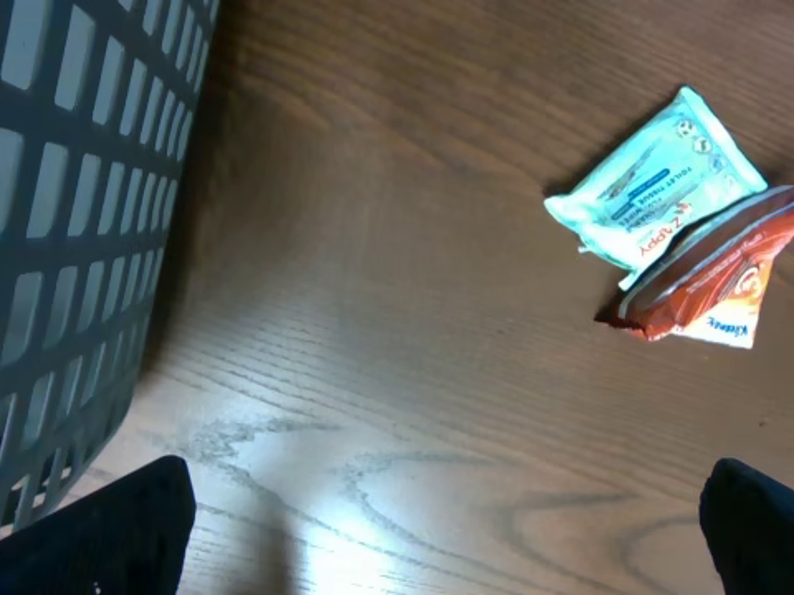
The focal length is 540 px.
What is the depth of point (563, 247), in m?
0.36
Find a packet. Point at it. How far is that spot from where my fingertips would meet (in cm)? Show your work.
Where the fingertips would meet: pixel (438, 488), depth: about 9.5 cm
Packet: pixel (677, 172), depth: about 33.8 cm
Forward = object depth - fingertip depth = 33.8 - 9.5 = 24.3 cm
Right of the fingertips: about 14.8 cm
Down from the fingertips: about -11.4 cm
Distance = sqrt(forward^2 + right^2 + down^2) = sqrt(24.3^2 + 14.8^2 + (-11.4)^2) = 30.7 cm
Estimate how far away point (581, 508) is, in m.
0.39
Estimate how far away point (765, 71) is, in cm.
37.2
